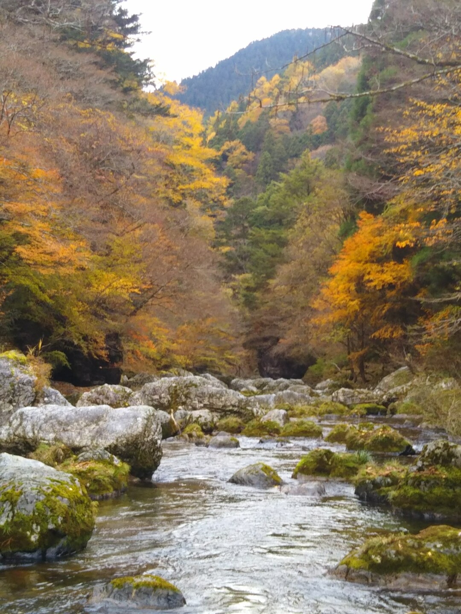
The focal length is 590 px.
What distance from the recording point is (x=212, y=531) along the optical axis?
652cm

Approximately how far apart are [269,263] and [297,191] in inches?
298

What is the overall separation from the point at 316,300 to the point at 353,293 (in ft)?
12.8

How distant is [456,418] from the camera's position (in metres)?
12.9

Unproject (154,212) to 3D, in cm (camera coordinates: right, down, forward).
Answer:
(-379, -473, 2950)

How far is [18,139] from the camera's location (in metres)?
18.9

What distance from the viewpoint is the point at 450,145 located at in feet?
22.7

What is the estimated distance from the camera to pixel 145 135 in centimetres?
3341

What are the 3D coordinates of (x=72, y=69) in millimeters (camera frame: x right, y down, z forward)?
(-7702, -11599, 28953)

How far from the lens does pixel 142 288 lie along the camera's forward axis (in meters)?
24.9

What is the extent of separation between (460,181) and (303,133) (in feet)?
230

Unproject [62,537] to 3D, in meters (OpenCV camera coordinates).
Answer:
(-1.57, 2.16, 5.57)

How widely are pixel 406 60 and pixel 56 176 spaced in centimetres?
1799

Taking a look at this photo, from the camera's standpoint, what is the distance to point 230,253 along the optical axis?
5072 centimetres

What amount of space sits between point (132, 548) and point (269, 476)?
3.72 metres

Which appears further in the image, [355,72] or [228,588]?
[355,72]

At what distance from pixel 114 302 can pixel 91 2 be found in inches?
698

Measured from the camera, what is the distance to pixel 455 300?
21.6 meters

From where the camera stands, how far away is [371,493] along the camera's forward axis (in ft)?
26.8

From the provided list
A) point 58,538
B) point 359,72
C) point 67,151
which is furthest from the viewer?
point 359,72

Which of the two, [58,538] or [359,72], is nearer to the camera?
[58,538]

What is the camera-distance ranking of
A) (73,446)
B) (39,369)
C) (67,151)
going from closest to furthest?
(73,446), (39,369), (67,151)

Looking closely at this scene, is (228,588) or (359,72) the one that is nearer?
(228,588)
